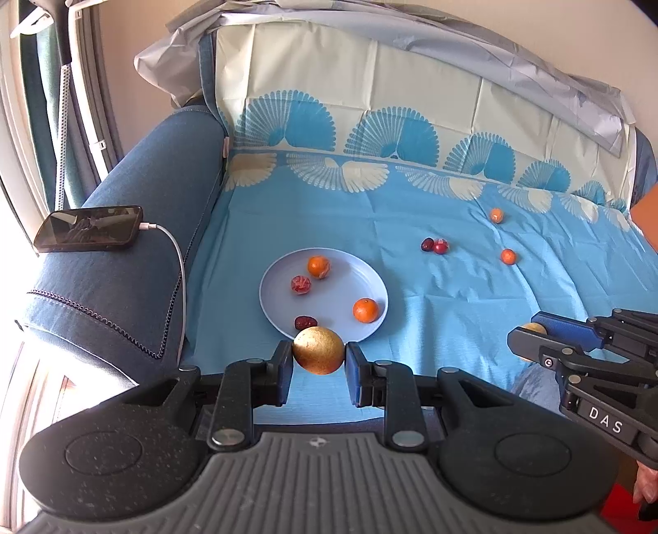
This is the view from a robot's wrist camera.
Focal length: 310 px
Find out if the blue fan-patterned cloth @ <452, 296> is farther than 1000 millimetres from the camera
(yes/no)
no
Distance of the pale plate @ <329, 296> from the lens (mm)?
496 millimetres
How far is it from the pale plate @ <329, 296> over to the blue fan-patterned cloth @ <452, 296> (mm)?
226 millimetres
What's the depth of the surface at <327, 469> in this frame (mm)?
52 millimetres
